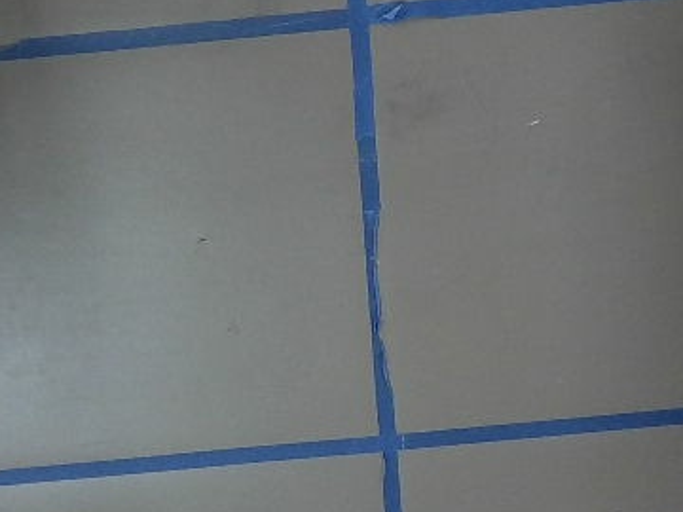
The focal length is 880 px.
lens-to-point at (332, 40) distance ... 454 mm.
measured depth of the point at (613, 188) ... 480 mm.
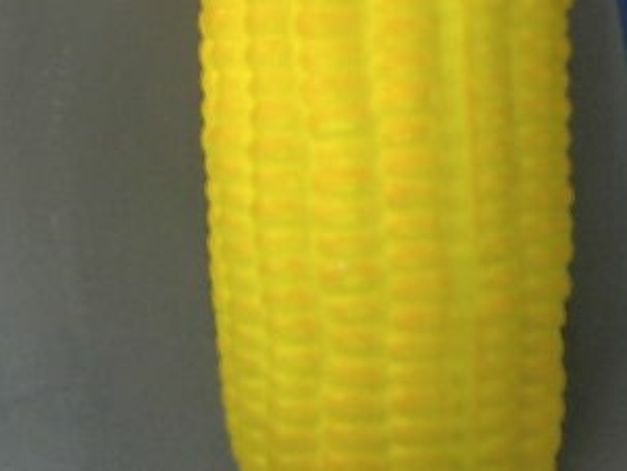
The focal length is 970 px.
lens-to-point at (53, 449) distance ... 166 mm.
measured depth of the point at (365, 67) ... 120 mm.
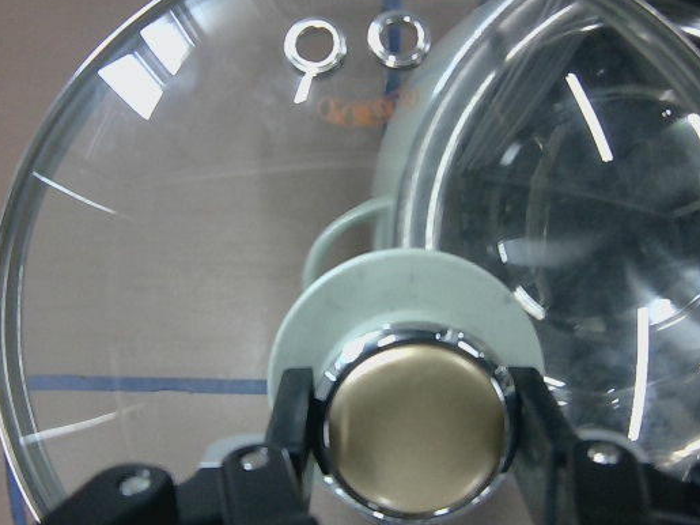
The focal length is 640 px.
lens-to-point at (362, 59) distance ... 238 mm.
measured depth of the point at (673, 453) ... 205 mm.
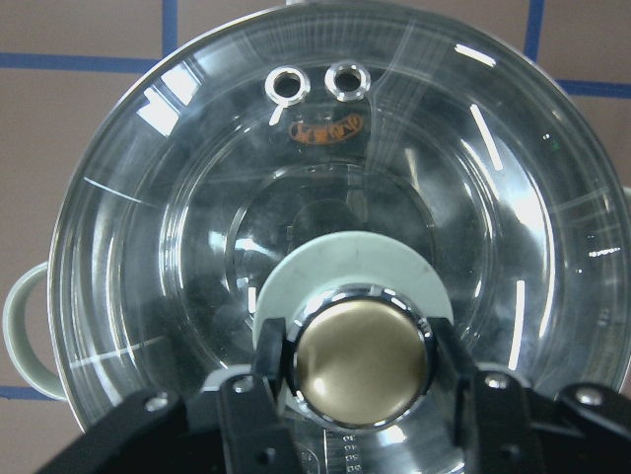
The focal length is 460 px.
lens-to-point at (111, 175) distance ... 194 mm.
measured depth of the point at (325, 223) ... 235 mm.
